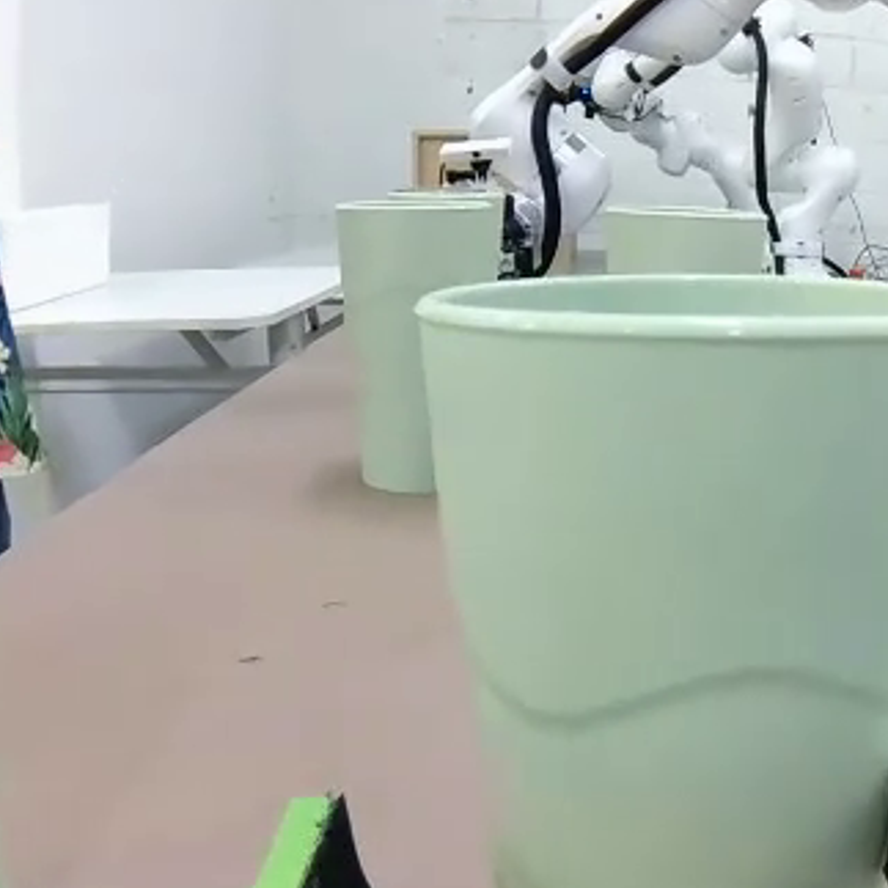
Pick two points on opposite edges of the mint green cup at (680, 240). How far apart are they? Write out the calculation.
True span ≈ 8.2 cm
Edge pixels: (606, 240), (765, 240)
Apparent span = 765 - 606 = 159 px
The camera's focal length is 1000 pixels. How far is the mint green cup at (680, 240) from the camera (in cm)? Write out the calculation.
Depth = focal length * true span / apparent span = 1000 * 8.2 / 159 = 51.6 cm
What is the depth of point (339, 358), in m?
0.931
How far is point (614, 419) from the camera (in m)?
0.102
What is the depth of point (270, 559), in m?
0.473
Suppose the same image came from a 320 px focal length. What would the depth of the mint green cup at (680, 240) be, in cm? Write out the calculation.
Depth = focal length * true span / apparent span = 320 * 8.2 / 159 = 16.5 cm
